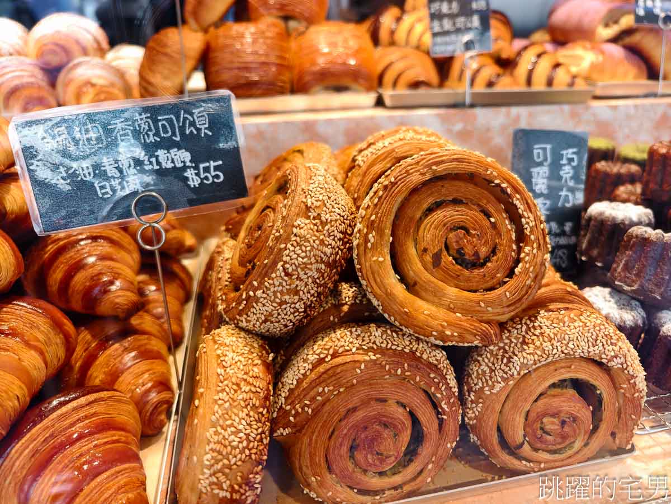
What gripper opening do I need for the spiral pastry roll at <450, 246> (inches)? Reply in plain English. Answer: Around 4.1 inches across.
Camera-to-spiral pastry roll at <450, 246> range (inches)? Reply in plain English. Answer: Roughly 14.7 inches from the viewpoint.
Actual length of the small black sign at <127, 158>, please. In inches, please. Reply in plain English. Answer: I'd put the small black sign at <127, 158> at 4.6 inches.
